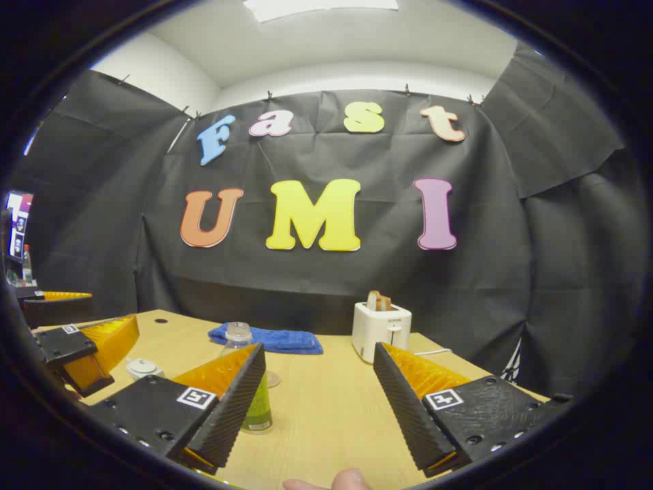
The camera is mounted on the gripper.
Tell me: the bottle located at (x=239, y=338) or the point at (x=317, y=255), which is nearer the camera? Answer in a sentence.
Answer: Checking the bottle located at (x=239, y=338) against the point at (x=317, y=255), the one with less depth is the bottle located at (x=239, y=338).
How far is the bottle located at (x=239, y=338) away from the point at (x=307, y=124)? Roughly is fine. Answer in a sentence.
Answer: The point at (x=307, y=124) lies at a distance from the bottle located at (x=239, y=338) of about 1135 mm.
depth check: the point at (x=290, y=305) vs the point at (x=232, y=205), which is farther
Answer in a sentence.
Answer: Of the point at (x=290, y=305) and the point at (x=232, y=205), the more distant from the viewpoint is the point at (x=232, y=205).
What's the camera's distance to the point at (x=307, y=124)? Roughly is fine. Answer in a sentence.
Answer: The camera sees the point at (x=307, y=124) at a depth of 980 mm.
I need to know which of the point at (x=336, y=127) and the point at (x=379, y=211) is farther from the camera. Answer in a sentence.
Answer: Of the pair the point at (x=336, y=127) and the point at (x=379, y=211), the one farther out is the point at (x=336, y=127).
